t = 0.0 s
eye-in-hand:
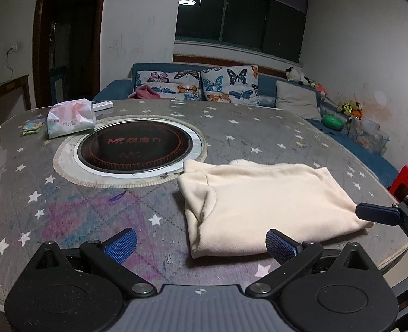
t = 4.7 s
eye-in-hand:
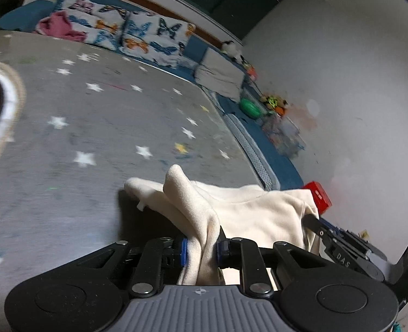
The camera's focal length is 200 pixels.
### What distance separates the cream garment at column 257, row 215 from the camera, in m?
The distance between the camera and the cream garment at column 257, row 215 comes out to 0.21 metres.

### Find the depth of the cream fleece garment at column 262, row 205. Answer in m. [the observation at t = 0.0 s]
The distance between the lens and the cream fleece garment at column 262, row 205 is 0.24 metres.

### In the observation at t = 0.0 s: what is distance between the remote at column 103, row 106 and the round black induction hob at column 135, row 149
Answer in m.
The vector from the remote at column 103, row 106 to the round black induction hob at column 135, row 149 has a length of 0.29 metres.

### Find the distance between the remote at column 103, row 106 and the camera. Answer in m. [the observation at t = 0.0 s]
The remote at column 103, row 106 sits 0.54 metres from the camera.

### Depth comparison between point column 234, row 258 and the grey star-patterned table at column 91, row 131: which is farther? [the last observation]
Ranking point column 234, row 258 and the grey star-patterned table at column 91, row 131 by depth, the farther comes out as the grey star-patterned table at column 91, row 131.

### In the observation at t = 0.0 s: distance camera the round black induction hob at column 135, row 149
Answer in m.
The round black induction hob at column 135, row 149 is at a depth of 0.37 metres.

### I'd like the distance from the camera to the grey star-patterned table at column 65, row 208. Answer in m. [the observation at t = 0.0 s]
The distance from the camera to the grey star-patterned table at column 65, row 208 is 0.21 metres.

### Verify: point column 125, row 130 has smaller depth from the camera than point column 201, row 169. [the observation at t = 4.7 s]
Yes.

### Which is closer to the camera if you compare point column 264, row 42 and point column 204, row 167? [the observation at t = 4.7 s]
From the camera's viewpoint, the closer of point column 264, row 42 and point column 204, row 167 is point column 204, row 167.

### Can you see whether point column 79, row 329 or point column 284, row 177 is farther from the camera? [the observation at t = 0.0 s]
Of point column 79, row 329 and point column 284, row 177, the one farther from the camera is point column 284, row 177.

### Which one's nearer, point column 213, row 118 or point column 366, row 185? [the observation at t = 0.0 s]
When point column 213, row 118 and point column 366, row 185 are compared by distance to the camera, the closer is point column 366, row 185.

